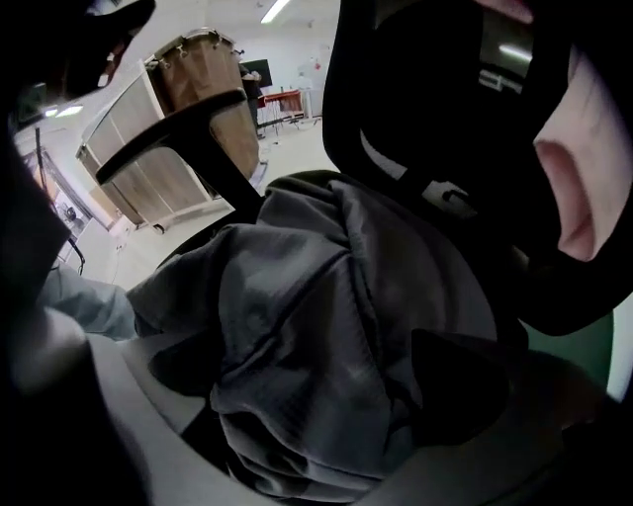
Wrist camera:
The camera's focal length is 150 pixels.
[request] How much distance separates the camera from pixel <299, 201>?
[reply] It's 5.2 inches away.
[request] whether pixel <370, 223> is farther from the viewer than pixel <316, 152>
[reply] No.
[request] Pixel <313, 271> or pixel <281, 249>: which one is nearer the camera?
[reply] pixel <313, 271>
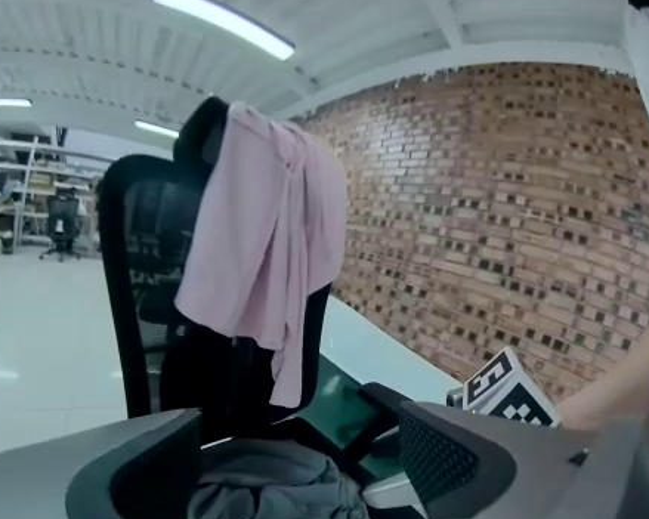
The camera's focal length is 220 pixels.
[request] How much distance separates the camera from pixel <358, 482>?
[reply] It's 13.2 inches away.
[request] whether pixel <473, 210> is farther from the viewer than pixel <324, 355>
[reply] Yes.
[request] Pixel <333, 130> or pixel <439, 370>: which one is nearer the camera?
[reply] pixel <439, 370>
